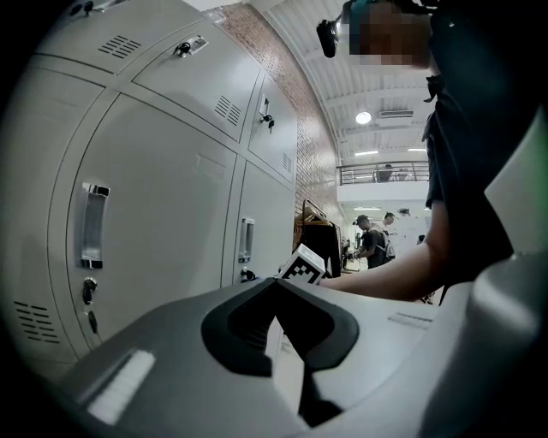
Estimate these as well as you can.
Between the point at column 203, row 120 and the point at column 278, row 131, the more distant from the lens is the point at column 278, row 131.
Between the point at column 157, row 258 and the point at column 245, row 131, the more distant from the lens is the point at column 245, row 131.
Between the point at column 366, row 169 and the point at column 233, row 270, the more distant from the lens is the point at column 366, row 169.
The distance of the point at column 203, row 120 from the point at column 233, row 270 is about 0.322m.
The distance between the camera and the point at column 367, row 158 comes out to 4.423m.
